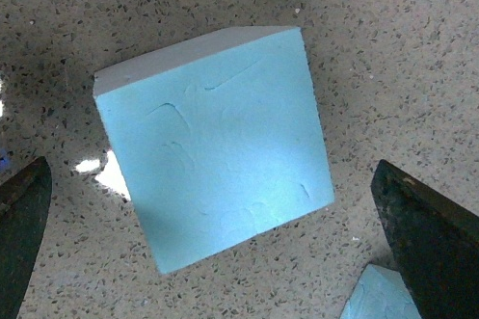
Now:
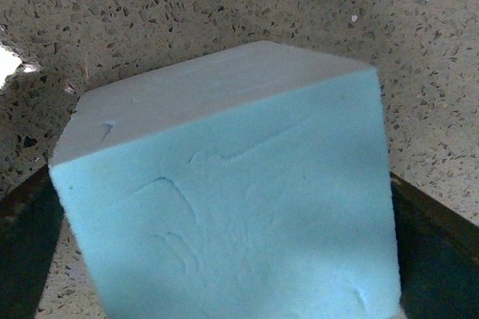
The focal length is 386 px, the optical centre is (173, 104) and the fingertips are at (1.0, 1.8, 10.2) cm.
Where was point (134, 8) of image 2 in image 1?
[131, 5]
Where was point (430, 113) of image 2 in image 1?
[360, 83]
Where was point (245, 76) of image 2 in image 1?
[215, 46]
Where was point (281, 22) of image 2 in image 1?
[243, 14]
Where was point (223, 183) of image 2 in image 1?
[207, 107]
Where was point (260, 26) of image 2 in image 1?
[227, 17]
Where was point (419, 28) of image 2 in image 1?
[346, 17]
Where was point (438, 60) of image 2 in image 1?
[362, 41]
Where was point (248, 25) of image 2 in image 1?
[217, 17]
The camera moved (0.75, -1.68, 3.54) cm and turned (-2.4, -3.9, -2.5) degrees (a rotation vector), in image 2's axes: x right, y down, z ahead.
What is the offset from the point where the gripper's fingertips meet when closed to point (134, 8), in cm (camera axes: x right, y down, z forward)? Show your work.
Same point in image 1: (131, 5)
Lens distortion: small
Without the rotation = (131, 5) rotated by (2.4, 3.9, 2.5) degrees = (162, -13)
Shift in x = 162 − 134 = 28 px
Pixels from centre = 162 − 173 = -11 px
Depth = (focal length × move right − pixels from centre × move ahead) ÷ shift = (386 × 0.75 − (-11) × 3.54) ÷ 28 = (289.5 − (-38.94)) ÷ 28 = 328.44 ÷ 28 = 11.7 cm
Right of the camera = (x − centre x) × depth ÷ focal length = (134 − 173) × 11.7 ÷ 386 = -1.2 cm
Down from the camera = (y − centre y) × depth ÷ focal length = (8 − 104) × 11.7 ÷ 386 = -2.9 cm
From the fingertips = (right, down, depth) − fingertips = (-1.2, -2.9, 11.7) − (1.0, 1.8, 10.2) = (-2.2, -4.7, 1.5) cm
Between the fingers? no
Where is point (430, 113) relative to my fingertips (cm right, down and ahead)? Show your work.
Same point in image 1: (360, 83)
Lens distortion: small
Without the rotation = (360, 83) rotated by (2.4, 3.9, 2.5) degrees = (395, 75)
Shift in y = 75 − 113 = -38 px
Pixels from centre = 75 − 104 = -29 px
Depth = (focal length × move down − pixels from centre × move ahead) ÷ shift = (386 × (-1.68) − (-29) × 3.54) ÷ (-38) = (-648.48 − (-102.66)) ÷ (-38) = -545.82 ÷ (-38) = 14.4 cm
Right of the camera = (x − centre x) × depth ÷ focal length = (430 − 173) × 14.4 ÷ 386 = 9.6 cm
Down from the camera = (y − centre y) × depth ÷ focal length = (113 − 104) × 14.4 ÷ 386 = 0.3 cm
From the fingertips = (right, down, depth) − fingertips = (9.6, 0.3, 14.4) − (1.0, 1.8, 10.2) = (8.6, -1.5, 4.2) cm
Between the fingers? no
